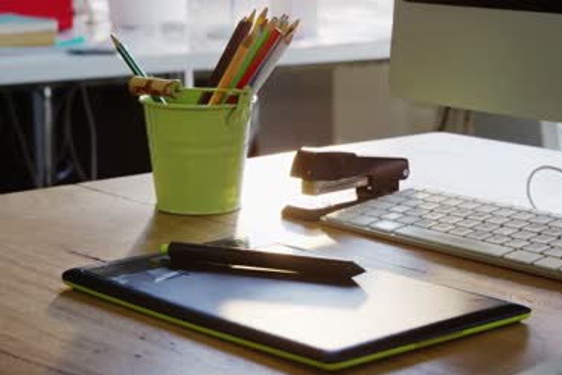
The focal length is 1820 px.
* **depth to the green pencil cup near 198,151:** 145.7 centimetres
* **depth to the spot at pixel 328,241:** 139.3 centimetres
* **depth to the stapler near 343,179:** 149.0 centimetres
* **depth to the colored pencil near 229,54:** 148.4 centimetres
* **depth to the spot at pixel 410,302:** 121.0 centimetres
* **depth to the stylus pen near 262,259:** 126.5 centimetres
